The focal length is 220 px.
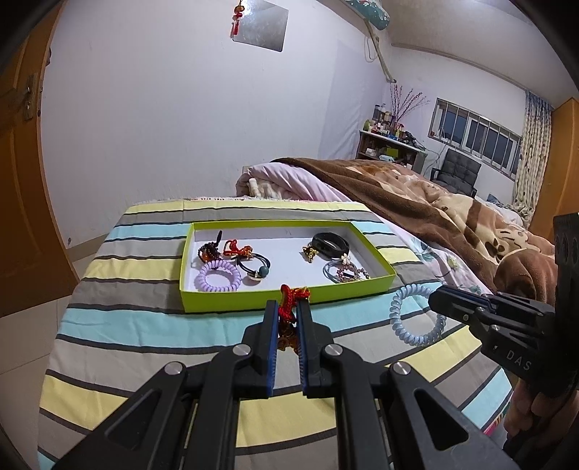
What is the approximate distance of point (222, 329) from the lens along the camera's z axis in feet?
0.715

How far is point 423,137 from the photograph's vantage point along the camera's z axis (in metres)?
2.015

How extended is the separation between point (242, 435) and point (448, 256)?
0.606 meters

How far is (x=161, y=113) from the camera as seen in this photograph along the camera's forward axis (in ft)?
2.919

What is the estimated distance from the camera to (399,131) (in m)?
2.100

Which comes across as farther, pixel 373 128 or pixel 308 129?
pixel 373 128

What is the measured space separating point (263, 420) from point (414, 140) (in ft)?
8.223

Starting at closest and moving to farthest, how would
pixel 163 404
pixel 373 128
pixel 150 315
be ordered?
pixel 163 404
pixel 150 315
pixel 373 128

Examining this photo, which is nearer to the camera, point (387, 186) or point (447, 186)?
point (387, 186)

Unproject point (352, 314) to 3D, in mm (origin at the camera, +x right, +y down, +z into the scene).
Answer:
(83, 82, 261)

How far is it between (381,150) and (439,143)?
2.464 ft

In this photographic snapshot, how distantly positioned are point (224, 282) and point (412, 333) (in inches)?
9.94

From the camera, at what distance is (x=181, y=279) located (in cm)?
22.4

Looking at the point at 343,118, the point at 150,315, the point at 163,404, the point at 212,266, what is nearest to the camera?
the point at 163,404

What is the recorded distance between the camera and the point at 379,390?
0.204 feet

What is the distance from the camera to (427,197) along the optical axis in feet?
3.212

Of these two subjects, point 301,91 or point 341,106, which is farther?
point 341,106

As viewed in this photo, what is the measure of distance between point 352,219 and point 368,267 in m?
0.167

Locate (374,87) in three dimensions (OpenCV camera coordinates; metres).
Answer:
(1.023, -1.858, 1.914)

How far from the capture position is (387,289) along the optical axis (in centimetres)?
30.0

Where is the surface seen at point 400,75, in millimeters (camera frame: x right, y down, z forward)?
(1428, -2159, 1849)

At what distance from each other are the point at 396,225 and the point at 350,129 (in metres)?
1.869

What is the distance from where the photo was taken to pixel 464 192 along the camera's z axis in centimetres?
172.3
